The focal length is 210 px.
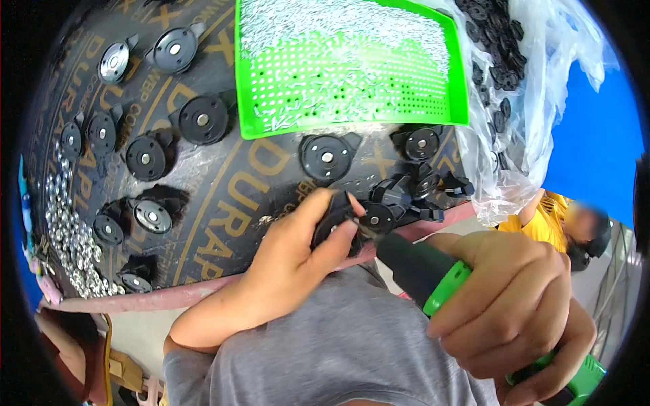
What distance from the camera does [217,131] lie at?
0.143 metres

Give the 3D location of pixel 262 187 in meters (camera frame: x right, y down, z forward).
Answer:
(-0.066, -0.016, 0.188)

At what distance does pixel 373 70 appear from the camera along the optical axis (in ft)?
0.556

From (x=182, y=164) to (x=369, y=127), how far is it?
0.187 meters

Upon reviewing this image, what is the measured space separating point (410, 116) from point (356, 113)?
0.222 ft

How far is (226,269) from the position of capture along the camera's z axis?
197 millimetres

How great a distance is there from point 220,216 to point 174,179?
2.34 inches

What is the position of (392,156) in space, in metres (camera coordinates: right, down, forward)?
(0.067, -0.054, 0.222)

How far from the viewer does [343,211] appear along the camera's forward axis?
0.540 ft

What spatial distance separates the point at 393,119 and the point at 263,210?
16.1cm

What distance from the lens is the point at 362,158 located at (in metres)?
0.212

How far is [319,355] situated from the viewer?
0.154 metres

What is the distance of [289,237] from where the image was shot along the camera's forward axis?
0.480ft

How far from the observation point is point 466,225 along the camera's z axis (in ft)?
0.970

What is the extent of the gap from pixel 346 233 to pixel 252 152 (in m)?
0.108

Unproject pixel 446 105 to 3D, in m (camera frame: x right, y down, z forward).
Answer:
(0.144, -0.125, 0.213)

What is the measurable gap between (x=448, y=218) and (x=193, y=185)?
13.05 inches

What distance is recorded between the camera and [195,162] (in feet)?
0.511
